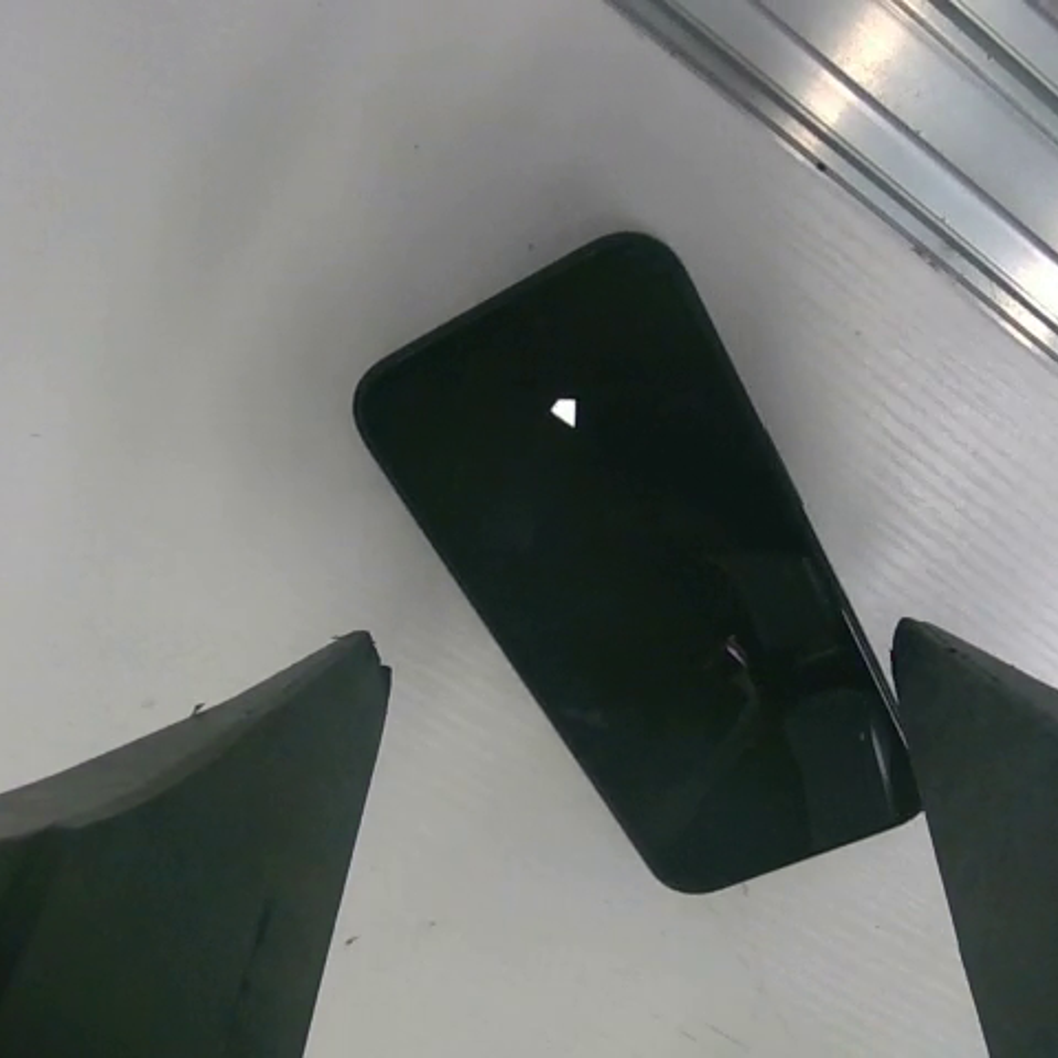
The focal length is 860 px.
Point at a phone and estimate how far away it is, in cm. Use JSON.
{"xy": [571, 441], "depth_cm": 16.7}
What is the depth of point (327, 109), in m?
0.152
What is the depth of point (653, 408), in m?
0.163
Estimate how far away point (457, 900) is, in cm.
22.0
